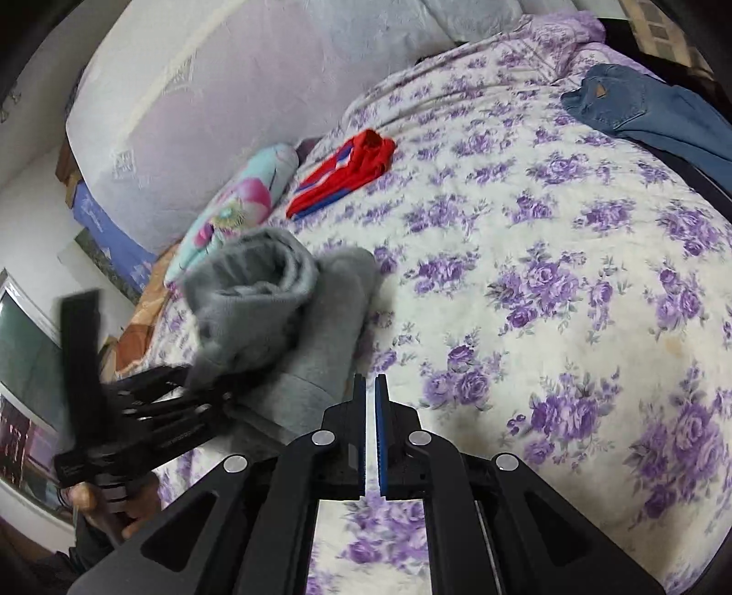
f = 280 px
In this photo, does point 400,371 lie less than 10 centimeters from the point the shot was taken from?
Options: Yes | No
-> No
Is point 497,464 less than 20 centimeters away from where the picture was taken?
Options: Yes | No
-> Yes
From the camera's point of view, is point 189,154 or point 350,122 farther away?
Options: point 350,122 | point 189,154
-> point 189,154
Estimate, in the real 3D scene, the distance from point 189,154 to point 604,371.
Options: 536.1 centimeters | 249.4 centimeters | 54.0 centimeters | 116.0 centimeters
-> 116.0 centimeters
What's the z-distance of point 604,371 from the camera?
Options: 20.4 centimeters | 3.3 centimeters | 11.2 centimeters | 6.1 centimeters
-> 11.2 centimeters
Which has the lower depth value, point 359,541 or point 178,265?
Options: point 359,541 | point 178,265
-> point 359,541
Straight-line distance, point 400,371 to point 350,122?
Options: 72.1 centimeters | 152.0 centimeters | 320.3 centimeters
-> 72.1 centimeters
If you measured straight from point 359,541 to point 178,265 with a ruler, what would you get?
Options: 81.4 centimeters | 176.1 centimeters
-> 81.4 centimeters
